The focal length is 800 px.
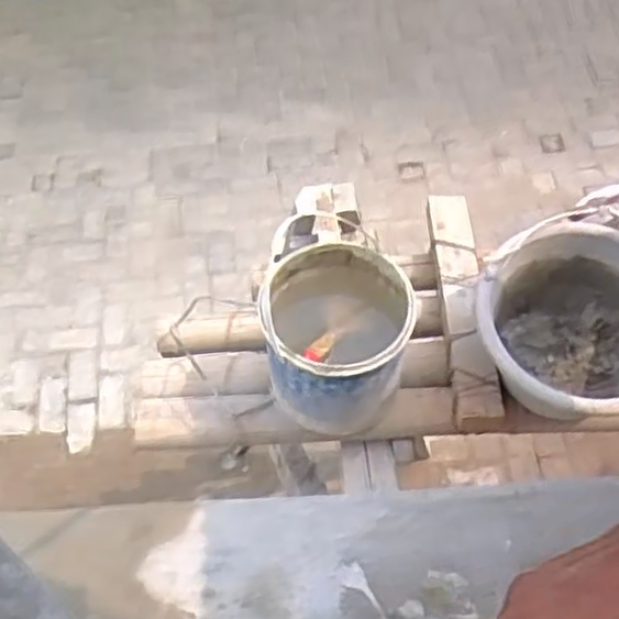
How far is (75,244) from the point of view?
9.006 ft

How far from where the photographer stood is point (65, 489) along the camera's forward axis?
7.604 feet

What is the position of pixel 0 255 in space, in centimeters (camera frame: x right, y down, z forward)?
(-107.5, -18.8, 271.9)

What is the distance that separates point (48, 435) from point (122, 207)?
89.6 cm

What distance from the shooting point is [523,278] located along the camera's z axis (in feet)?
3.332

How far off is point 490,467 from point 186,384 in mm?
1448

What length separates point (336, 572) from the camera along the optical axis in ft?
1.478

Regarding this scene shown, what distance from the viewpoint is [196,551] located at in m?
0.453

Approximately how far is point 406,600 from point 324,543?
5.3 cm

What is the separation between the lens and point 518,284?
1021mm

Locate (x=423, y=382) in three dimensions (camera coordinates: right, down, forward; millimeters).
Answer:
(155, 98, 1096)

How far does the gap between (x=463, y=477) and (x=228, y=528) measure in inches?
77.74

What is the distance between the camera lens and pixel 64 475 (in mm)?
2337

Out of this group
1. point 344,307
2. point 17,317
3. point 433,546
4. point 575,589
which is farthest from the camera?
point 17,317

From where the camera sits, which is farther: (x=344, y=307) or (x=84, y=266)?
(x=84, y=266)

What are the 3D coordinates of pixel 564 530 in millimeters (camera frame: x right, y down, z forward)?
(145, 126, 467)

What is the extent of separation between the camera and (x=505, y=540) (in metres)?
0.461

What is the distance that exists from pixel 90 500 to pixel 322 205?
1.419 metres

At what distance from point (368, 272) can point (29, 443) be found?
5.438 ft

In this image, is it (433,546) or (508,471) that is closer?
(433,546)

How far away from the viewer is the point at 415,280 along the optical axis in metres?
1.159

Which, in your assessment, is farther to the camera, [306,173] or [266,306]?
[306,173]

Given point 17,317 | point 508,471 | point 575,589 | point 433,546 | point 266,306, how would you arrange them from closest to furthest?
point 575,589 < point 433,546 < point 266,306 < point 508,471 < point 17,317
